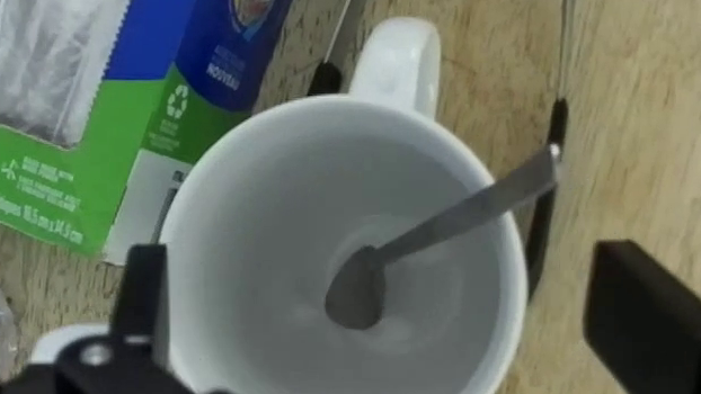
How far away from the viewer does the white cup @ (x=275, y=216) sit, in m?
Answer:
0.236 meters
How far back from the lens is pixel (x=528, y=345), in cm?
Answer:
30.3 centimeters
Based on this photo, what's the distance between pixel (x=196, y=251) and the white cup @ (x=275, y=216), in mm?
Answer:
30 millimeters
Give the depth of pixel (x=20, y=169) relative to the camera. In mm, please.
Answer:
266 millimeters
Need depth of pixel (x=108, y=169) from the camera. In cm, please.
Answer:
26.1 centimeters
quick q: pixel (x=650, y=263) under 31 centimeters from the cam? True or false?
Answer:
True
